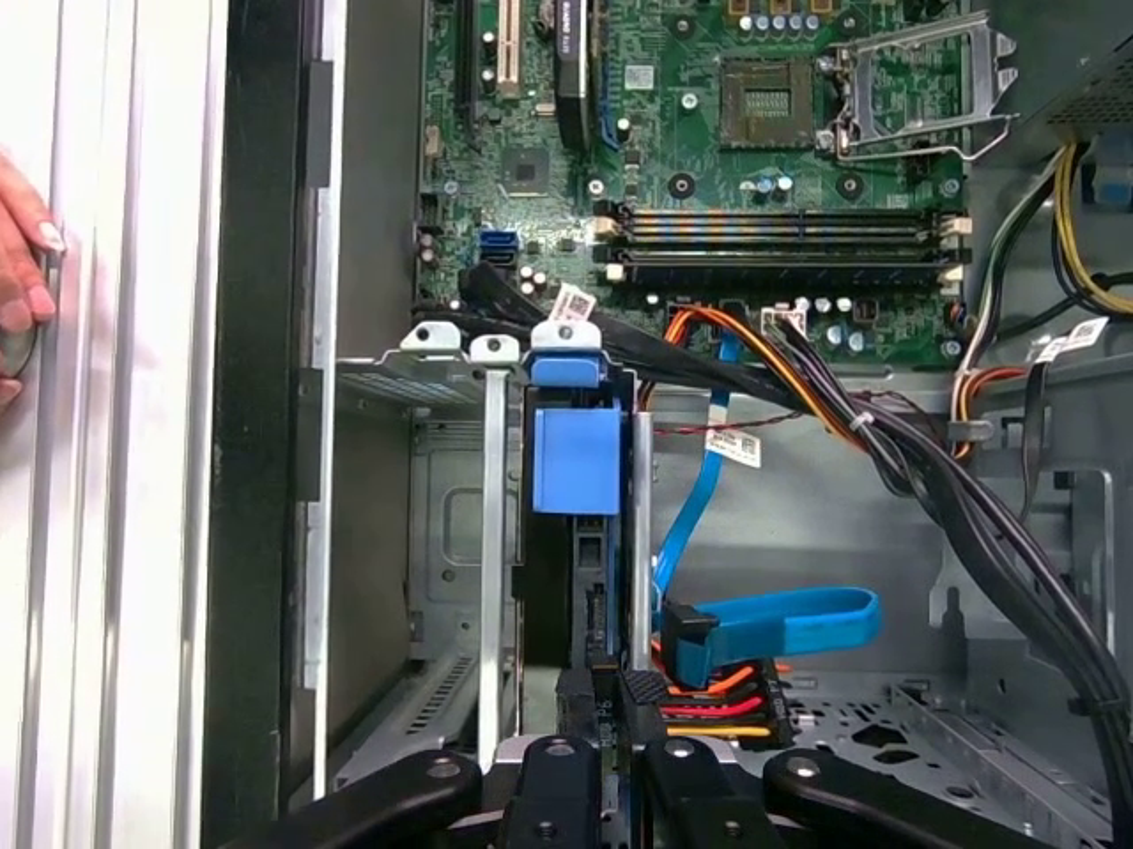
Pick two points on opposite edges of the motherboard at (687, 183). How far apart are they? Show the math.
Real size ≈ 24.7 cm
Edges: (422, 183), (963, 183)
Size in pixels = 963 - 422 = 541 px
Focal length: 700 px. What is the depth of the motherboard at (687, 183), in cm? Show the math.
Depth = focal length × real size / size in pixels = 700 × 24.7 / 541 = 32.0 cm
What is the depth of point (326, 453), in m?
0.171
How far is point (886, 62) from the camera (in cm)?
31.8
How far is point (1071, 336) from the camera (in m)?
0.240
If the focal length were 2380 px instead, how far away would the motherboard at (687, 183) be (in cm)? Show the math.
Depth = focal length × real size / size in pixels = 2380 × 24.7 / 541 = 108.7 cm
